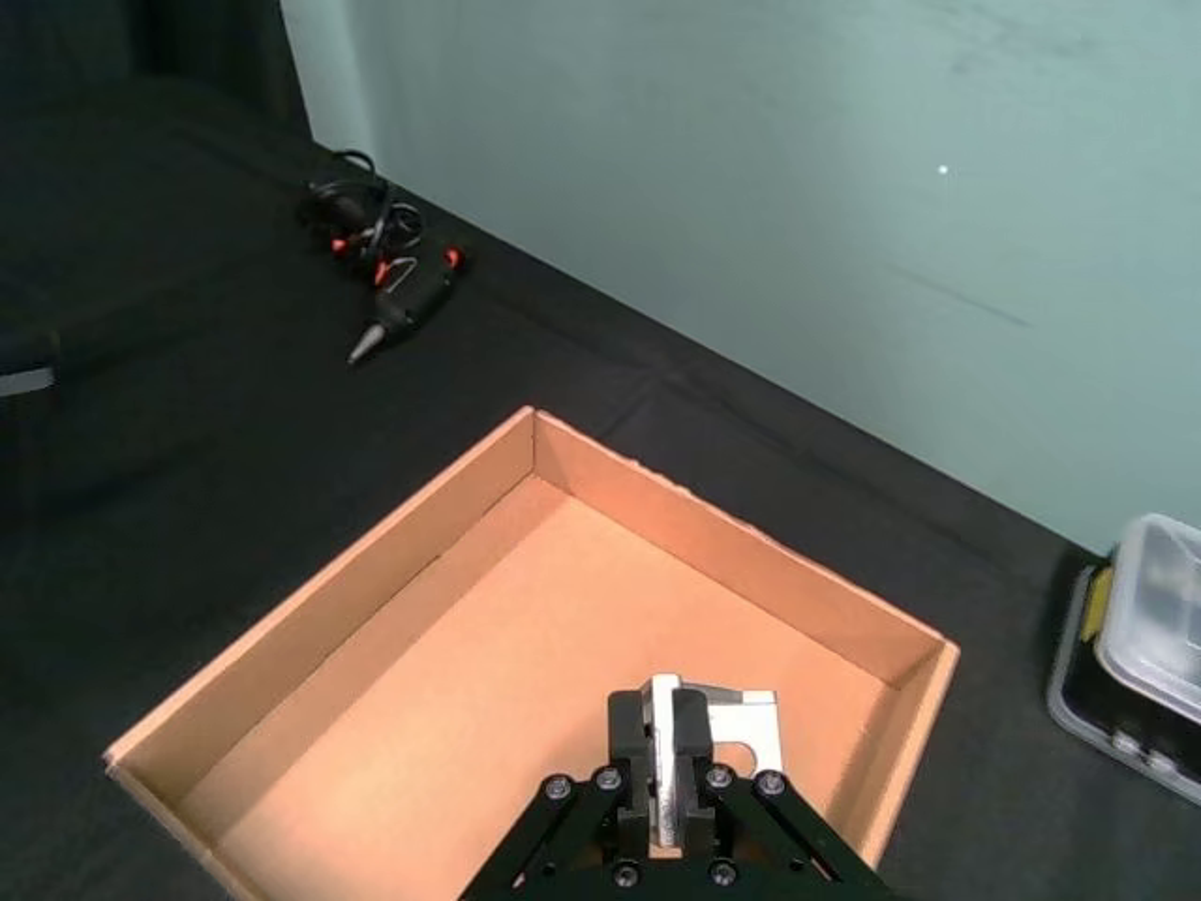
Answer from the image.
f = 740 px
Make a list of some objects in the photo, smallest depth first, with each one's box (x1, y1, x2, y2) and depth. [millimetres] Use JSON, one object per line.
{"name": "clear plastic container", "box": [1096, 514, 1201, 725], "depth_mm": 265}
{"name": "cardboard box", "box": [107, 409, 957, 901], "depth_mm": 266}

